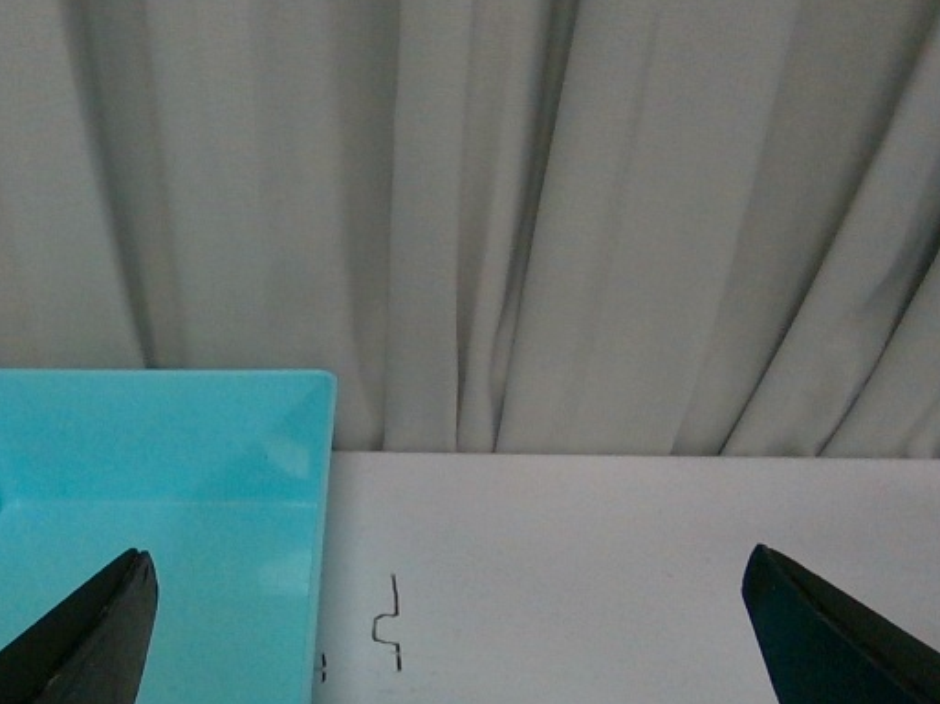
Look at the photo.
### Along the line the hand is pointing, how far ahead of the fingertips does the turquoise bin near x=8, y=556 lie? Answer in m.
about 0.27 meters

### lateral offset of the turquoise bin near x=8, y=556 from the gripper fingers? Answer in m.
left by 0.24 meters

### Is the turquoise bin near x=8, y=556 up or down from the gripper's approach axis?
down

